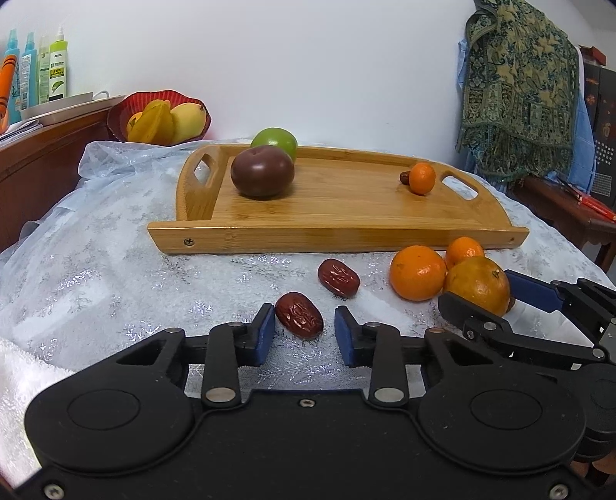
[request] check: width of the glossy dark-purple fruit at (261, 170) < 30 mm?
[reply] No.
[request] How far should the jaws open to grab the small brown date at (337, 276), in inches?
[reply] Roughly 0.8 in.
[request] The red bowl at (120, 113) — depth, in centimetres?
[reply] Roughly 44.9 cm.
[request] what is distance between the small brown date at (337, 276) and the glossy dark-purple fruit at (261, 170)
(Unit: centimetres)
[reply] Roughly 13.6 cm.
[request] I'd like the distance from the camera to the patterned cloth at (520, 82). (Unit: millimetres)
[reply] Roughly 584 mm.
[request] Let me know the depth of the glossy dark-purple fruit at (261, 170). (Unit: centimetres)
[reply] Roughly 26.8 cm.
